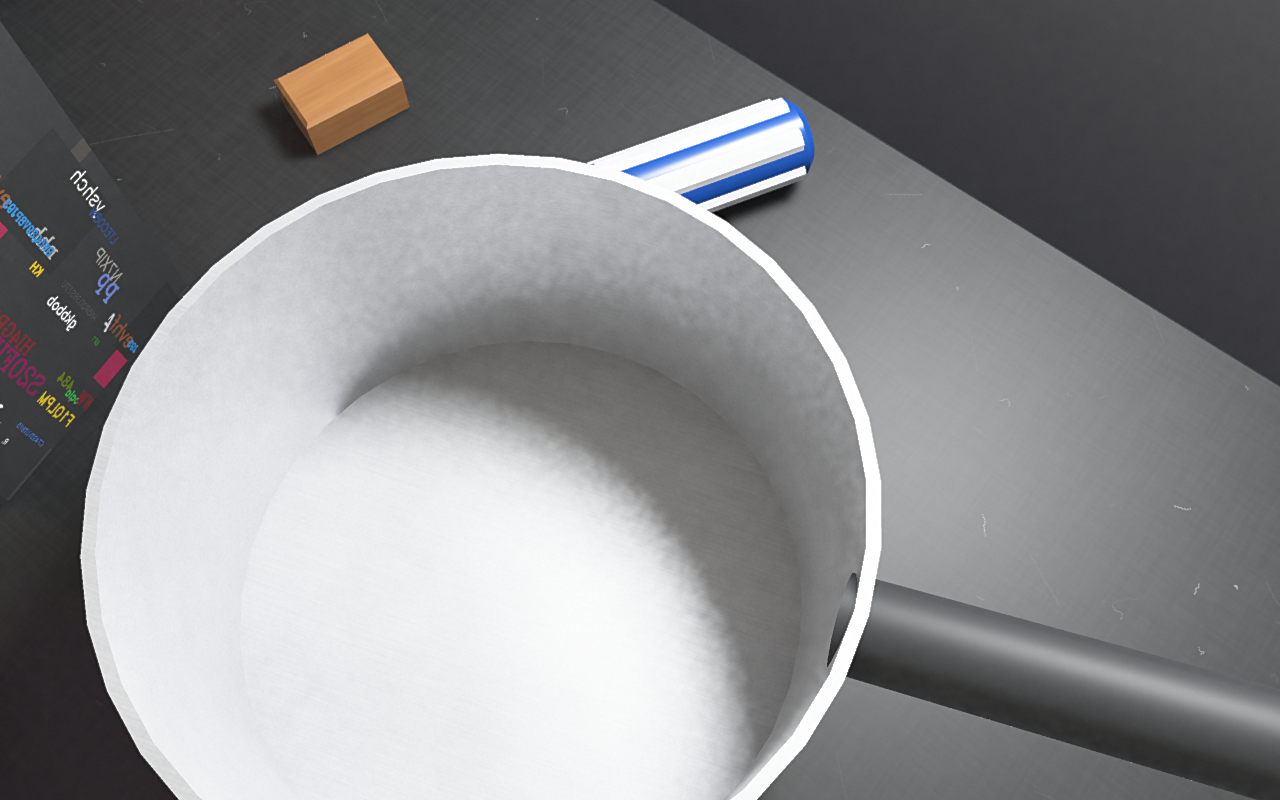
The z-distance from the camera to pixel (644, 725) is 325 millimetres.
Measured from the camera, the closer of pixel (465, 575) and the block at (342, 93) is pixel (465, 575).
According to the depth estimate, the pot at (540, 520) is 348 millimetres from the camera.
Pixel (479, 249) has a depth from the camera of 322 millimetres.
